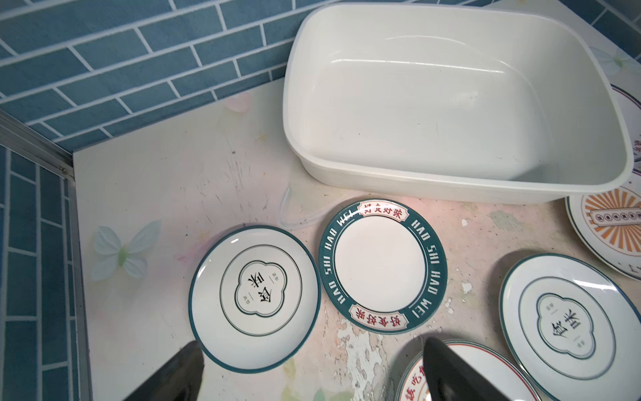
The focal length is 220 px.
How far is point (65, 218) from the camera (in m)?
0.389
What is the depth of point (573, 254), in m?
0.338
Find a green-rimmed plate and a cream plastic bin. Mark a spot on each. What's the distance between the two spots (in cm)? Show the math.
Green-rimmed plate: pixel (381, 255), depth ≈ 33.6 cm
Cream plastic bin: pixel (441, 102), depth ≈ 42.5 cm
Gap across the image ≈ 29.4 cm
Depth gap = 42.5 − 33.6 = 8.9 cm
Straight-line distance = √(gap across the image² + depth gap²) = √(29.4² + 8.9²) = 30.7 cm
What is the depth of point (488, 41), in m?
0.417
